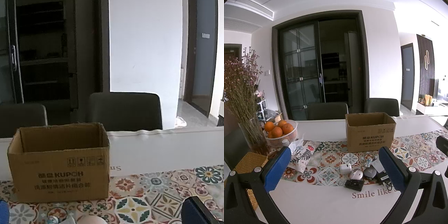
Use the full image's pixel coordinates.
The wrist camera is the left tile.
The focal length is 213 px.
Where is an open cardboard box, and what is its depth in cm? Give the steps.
Location: (59, 167)
Opposite edges: (8, 165), (109, 161)
Span in pixels = sqrt((109 - 8)^2 + (165 - 161)^2) = 101 px
Real span: about 22.9 cm
Depth = focal length * real span / span in pixels = 213 * 22.9 / 101 = 48.3 cm
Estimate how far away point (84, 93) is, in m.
1.856
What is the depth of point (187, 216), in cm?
9.9
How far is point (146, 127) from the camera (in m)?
1.027
